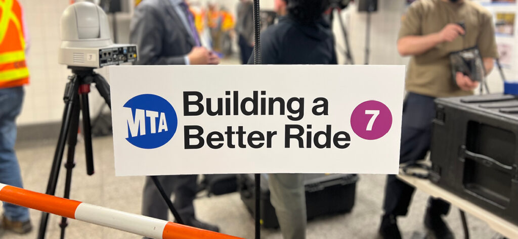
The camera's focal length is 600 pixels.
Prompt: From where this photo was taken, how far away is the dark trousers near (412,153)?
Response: From the viewpoint of this photo, the dark trousers near (412,153) is 4.20 m away.

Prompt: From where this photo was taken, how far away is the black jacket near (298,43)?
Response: From the viewpoint of this photo, the black jacket near (298,43) is 3.48 m away.

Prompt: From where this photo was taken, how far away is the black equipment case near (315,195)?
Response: From the viewpoint of this photo, the black equipment case near (315,195) is 4.53 m away.

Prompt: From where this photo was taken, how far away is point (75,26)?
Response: From the viewpoint of this photo, point (75,26) is 2.98 m away.

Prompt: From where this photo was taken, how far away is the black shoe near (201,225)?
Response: From the viewpoint of this photo, the black shoe near (201,225) is 4.34 m away.

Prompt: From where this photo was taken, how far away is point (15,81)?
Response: From the viewpoint of this photo, point (15,81) is 4.16 m away.

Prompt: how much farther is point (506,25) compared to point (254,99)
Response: Depth-wise, point (506,25) exceeds point (254,99) by 2.98 m.

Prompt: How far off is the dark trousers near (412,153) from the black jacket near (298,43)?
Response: A straight line from the black jacket near (298,43) to the dark trousers near (412,153) would be 1.30 m long.

